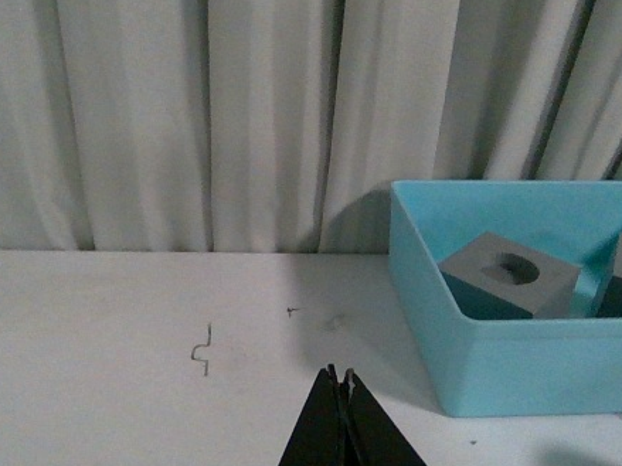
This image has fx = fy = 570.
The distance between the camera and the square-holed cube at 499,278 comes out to forty-eight centimetres.
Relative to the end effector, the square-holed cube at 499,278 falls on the right.
